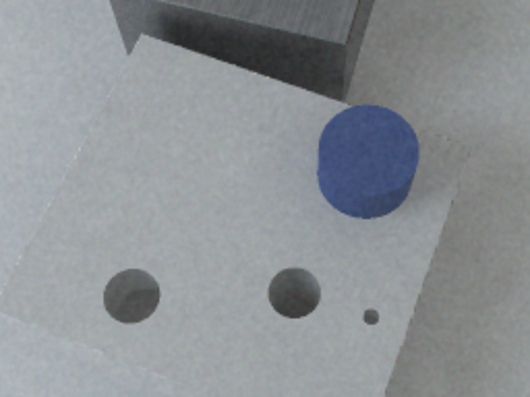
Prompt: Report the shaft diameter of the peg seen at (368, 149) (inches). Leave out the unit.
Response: 1

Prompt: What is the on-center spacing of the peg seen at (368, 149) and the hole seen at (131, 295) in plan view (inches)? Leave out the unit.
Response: 3

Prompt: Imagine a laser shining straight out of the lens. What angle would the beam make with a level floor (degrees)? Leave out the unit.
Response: 68

